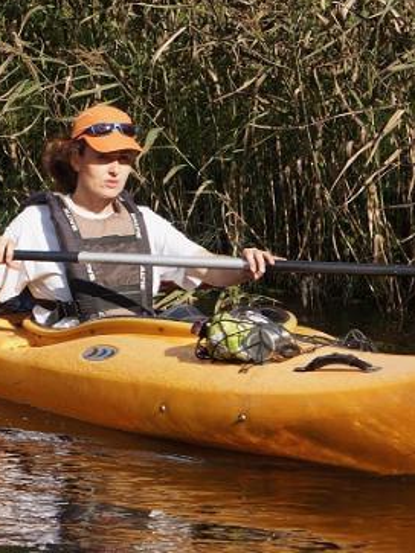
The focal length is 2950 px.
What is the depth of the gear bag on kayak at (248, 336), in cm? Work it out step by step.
Opposite edges: (196, 345), (300, 346)
Physical size ≈ 31.8 cm
Size in the image = √((300 - 196)² + (346 - 345)²) = 104 px
Distance = focal length · physical size / size in the image = 2950 · 31.8 / 104 = 902.0 cm
